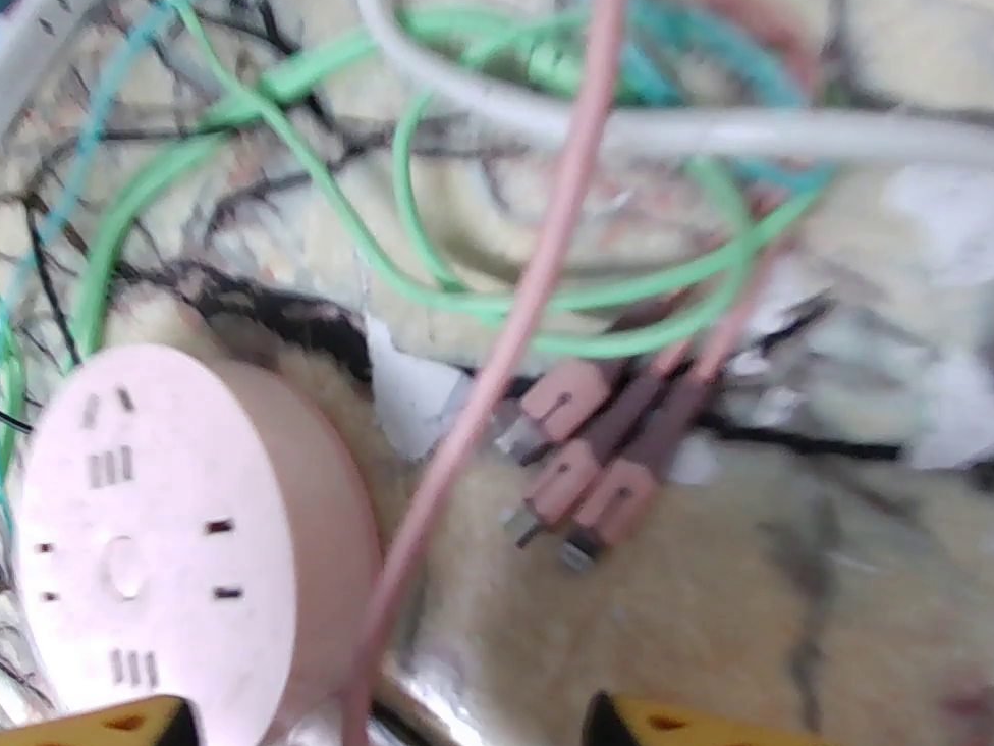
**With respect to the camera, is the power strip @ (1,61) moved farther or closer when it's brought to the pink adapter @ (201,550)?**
Closer.

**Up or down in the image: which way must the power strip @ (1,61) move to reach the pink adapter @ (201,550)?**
Down.

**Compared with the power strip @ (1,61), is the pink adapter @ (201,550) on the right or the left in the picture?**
Right.

